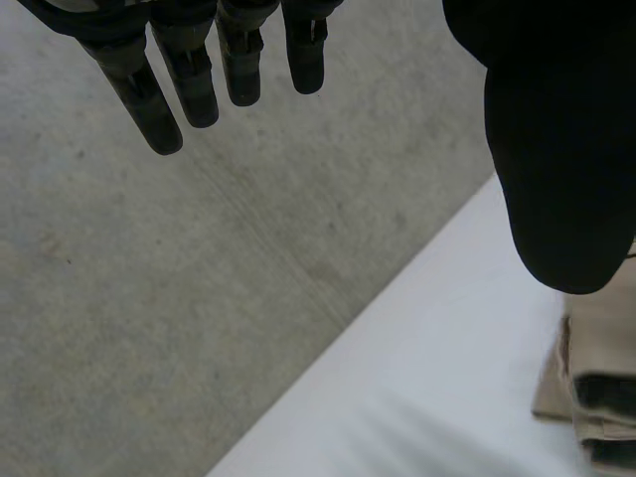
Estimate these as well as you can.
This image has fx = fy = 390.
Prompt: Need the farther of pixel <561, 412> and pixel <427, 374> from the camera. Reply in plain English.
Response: Pixel <427, 374> lies farther out.

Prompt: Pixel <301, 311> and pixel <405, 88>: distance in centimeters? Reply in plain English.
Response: Looks like 47.7 centimetres.

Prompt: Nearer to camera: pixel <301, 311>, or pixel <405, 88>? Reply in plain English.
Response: Looks like pixel <301, 311>.

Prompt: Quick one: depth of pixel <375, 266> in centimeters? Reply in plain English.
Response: 71.3 centimetres, roughly.

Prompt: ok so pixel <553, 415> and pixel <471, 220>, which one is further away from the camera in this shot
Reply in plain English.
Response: I think pixel <471, 220>.

